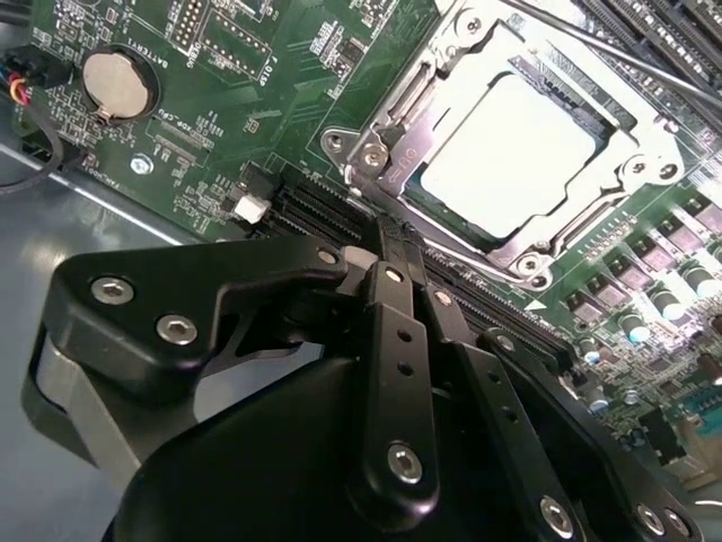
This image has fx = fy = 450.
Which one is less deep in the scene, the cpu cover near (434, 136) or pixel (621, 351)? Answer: That's the cpu cover near (434, 136).
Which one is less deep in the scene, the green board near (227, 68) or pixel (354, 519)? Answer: That's pixel (354, 519).
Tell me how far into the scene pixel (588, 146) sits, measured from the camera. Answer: Estimated at 13.5 cm.
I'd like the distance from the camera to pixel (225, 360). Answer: 9.4 cm or so.
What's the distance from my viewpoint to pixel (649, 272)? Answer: About 16.3 cm.
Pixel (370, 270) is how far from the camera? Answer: Around 12.0 cm.
